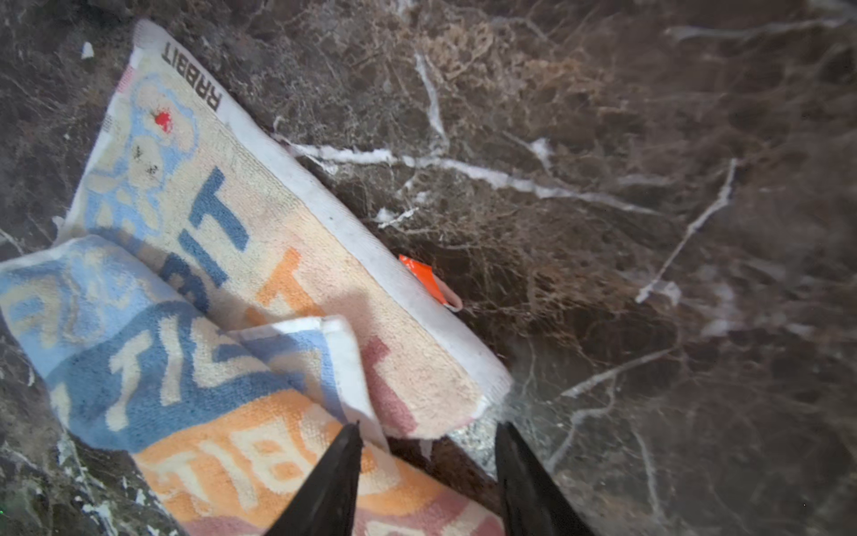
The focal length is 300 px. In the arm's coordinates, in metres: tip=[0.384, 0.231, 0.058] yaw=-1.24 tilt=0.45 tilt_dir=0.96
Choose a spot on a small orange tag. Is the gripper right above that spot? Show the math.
Small orange tag: at (425, 278)
Where the gripper would land: (447, 380)
Gap right in the image ≈ -0.010 m
Gap up in the image ≈ 0.042 m
Image right, in the arm's axes = (cos(yaw), sin(yaw)) = (cos(-1.24), sin(-1.24)) = (0.325, -0.946)
Image up, in the arm's axes = (-sin(yaw), cos(yaw)) = (0.946, 0.325)
Move = gap right × image right + gap up × image up = -0.010 × (0.325, -0.946) + 0.042 × (0.946, 0.325) = (0.036, 0.023) m
Goal = tip + move = (0.384, 0.231) + (0.036, 0.023) = (0.420, 0.254) m
Length of the move = √(0.036² + 0.023²) = 0.043 m
Lined up (within 0.02 m)? 0.043 ≥ 0.02, so no
